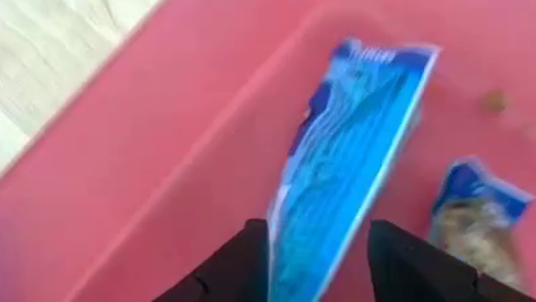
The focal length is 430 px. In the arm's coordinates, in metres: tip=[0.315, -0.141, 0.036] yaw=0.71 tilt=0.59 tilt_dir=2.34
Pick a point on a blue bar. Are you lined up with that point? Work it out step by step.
Blue bar: pixel (336, 174)
Where the gripper would land: (319, 236)
Offset right in the image ≈ 0.005 m
Offset up in the image ≈ 0.017 m
Image right, in the arm's axes = (cos(yaw), sin(yaw)) = (cos(0.71), sin(0.71)) = (0.758, 0.652)
Image up, in the arm's axes = (-sin(yaw), cos(yaw)) = (-0.652, 0.758)
Move = offset right × image right + offset up × image up = 0.005 × (0.758, 0.652) + 0.017 × (-0.652, 0.758) = (-0.007, 0.016) m
New position = tip + move = (0.315, -0.141) + (-0.007, 0.016) = (0.308, -0.125) m
Distance to move = √((-0.007)² + 0.016²) = 0.017 m
Lined up (within 0.02 m)? 0.017 < 0.02, so yes
